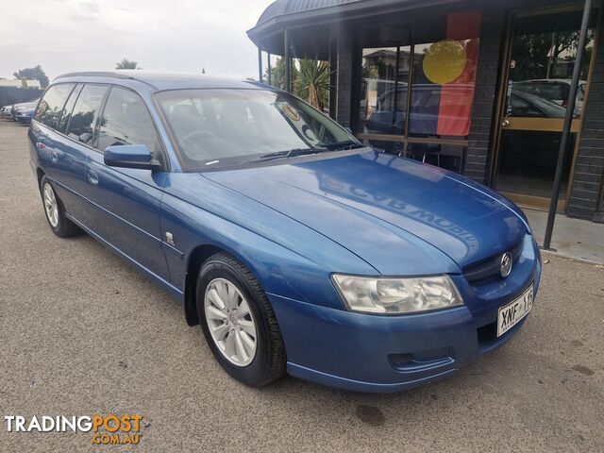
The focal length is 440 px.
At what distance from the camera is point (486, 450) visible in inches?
73.7

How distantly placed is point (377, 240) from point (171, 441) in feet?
4.19

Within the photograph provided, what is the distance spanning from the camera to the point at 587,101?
4.95 metres

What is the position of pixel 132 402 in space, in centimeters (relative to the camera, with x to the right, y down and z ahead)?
(-85, 88, 217)

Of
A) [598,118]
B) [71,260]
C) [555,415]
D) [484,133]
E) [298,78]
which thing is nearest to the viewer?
[555,415]

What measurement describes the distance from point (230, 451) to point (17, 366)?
1.43 meters

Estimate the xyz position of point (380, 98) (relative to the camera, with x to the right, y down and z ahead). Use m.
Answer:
(1.32, -2.15, 7.31)

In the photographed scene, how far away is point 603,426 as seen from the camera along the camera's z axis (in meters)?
2.01

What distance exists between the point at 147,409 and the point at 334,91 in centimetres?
739

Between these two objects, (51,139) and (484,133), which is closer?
(51,139)

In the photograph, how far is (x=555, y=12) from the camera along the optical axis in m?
5.15

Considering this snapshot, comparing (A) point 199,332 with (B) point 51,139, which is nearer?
(A) point 199,332

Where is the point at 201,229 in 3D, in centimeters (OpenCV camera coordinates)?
(-52, 2, 226)

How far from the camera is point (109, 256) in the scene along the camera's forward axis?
13.3ft

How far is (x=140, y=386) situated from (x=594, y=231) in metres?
4.79

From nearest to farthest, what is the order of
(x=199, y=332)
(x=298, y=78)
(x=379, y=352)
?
(x=379, y=352) → (x=199, y=332) → (x=298, y=78)

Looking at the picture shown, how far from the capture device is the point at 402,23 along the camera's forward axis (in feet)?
21.0

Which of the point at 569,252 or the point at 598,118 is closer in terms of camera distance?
the point at 569,252

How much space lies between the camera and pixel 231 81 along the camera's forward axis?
11.4 ft

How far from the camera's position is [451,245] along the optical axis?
6.36 ft

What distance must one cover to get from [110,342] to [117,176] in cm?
111

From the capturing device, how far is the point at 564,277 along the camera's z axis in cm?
362

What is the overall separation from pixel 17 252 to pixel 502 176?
5971 mm
